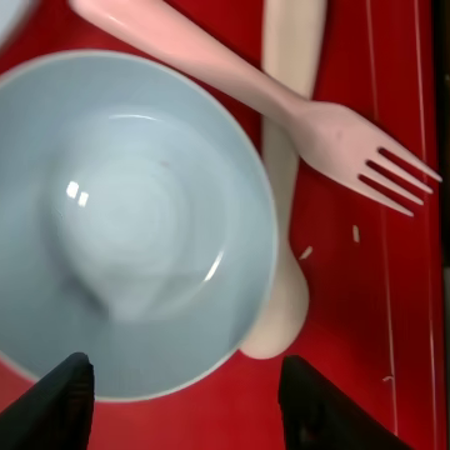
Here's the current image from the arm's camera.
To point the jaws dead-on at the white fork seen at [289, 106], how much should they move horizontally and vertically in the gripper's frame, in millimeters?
39mm to the right / 48mm up

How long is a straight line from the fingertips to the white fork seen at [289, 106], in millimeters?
About 106mm

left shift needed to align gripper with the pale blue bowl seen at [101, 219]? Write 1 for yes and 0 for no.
1

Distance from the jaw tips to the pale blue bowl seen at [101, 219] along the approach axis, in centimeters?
About 9.5cm

